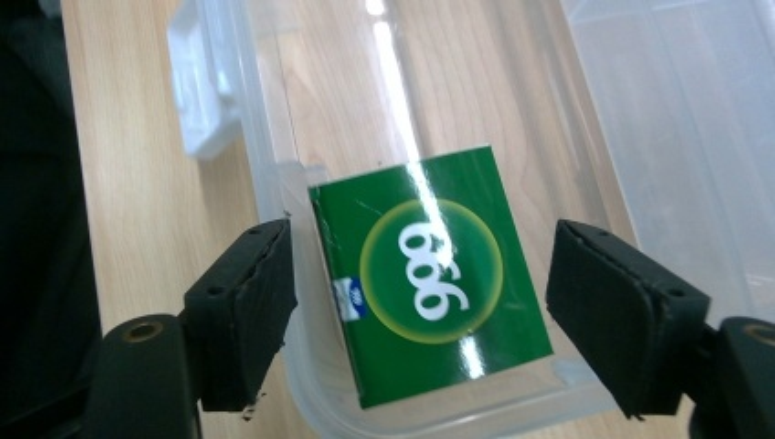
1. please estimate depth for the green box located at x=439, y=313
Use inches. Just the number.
6
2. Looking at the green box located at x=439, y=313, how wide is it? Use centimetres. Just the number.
7
